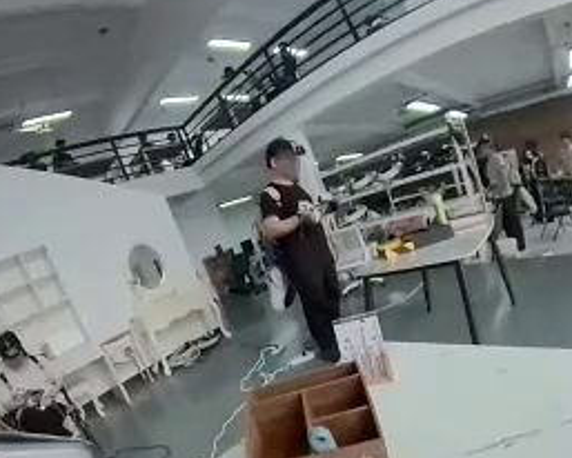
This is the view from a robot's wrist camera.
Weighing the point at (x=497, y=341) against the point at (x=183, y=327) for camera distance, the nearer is the point at (x=497, y=341).
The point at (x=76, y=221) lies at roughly 3.49 m from the camera.
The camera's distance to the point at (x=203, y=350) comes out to 3.82 m.
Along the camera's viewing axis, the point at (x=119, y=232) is 3.80 m out.
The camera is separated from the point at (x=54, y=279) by 3.12 m.
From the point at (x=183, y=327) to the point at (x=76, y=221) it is 1.76 m.
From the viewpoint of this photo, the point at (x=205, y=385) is 2.73 m away.
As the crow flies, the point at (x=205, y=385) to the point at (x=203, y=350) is 1.13 m.
